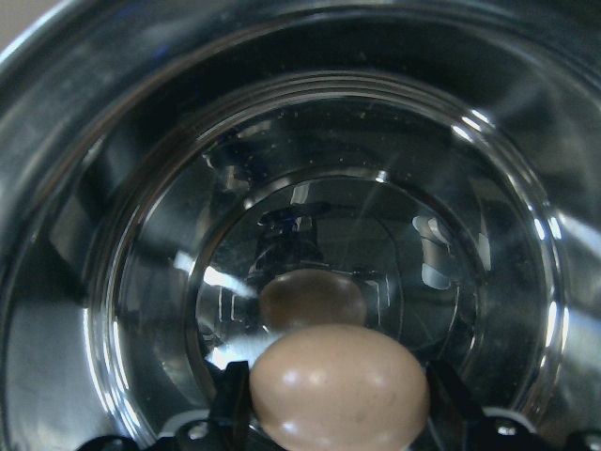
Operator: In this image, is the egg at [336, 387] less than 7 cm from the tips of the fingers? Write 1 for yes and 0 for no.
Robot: 1
